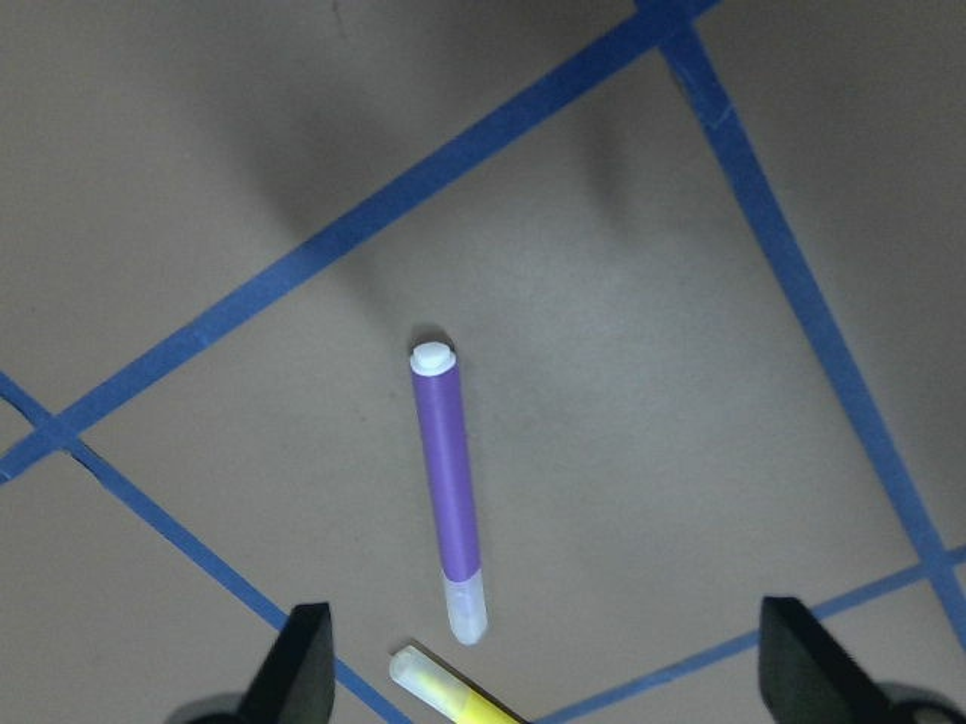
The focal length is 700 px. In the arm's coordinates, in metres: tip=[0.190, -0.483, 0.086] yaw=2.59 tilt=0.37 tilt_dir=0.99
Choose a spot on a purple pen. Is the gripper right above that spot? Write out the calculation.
Purple pen: at (433, 361)
Spot straight below the gripper: (526, 404)
Gap right in the picture: about -0.030 m
Gap up in the picture: about 0.024 m
Picture right, in the arm's axes = (cos(yaw), sin(yaw)) = (cos(2.59), sin(2.59)) = (-0.852, 0.524)
Picture up, in the arm's axes = (-sin(yaw), cos(yaw)) = (-0.524, -0.852)
Move = gap right * picture right + gap up * picture up = -0.030 * (-0.852, 0.524) + 0.024 * (-0.524, -0.852) = (0.013, -0.036) m
New position = tip + move = (0.190, -0.483) + (0.013, -0.036) = (0.203, -0.519) m
Length of the move = sqrt(0.013^2 + (-0.036)^2) = 0.038 m
Lined up (within 0.02 m)? 0.038 >= 0.02, so no
